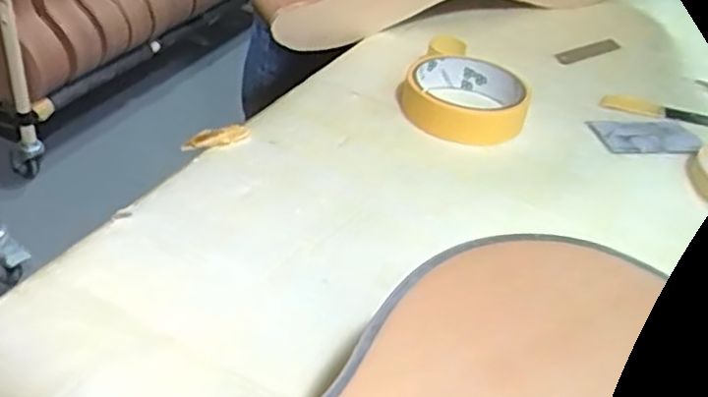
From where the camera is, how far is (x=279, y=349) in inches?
12.65

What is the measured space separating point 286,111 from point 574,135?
202 mm

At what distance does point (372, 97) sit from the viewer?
0.514 meters

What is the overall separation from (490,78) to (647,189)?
0.139 m

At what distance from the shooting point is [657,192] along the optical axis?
17.84 inches

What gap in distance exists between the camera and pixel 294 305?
0.344 meters

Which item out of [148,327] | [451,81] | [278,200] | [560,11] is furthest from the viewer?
[560,11]

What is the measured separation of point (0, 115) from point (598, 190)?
140.6 cm

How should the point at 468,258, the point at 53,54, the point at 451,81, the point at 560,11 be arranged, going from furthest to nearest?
the point at 53,54 → the point at 560,11 → the point at 451,81 → the point at 468,258

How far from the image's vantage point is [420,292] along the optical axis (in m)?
0.265

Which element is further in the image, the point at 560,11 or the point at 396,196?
the point at 560,11

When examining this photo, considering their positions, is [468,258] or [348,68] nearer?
[468,258]

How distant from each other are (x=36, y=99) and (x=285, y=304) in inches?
51.61

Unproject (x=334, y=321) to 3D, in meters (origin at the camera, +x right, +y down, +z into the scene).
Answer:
(-0.009, 0.058, 0.338)

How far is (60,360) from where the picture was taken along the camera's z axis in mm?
303

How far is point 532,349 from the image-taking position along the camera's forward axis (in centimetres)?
24.5

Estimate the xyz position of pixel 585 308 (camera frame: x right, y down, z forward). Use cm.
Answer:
(8.4, 4.0, 25.7)

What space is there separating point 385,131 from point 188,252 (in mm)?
171

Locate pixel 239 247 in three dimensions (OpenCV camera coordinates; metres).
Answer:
(-0.060, 0.025, 0.372)

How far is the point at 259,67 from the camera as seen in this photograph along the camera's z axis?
2.652 ft

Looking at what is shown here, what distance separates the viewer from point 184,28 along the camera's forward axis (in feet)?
6.396

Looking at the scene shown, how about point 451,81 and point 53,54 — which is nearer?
point 451,81

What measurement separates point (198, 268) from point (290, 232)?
55 millimetres
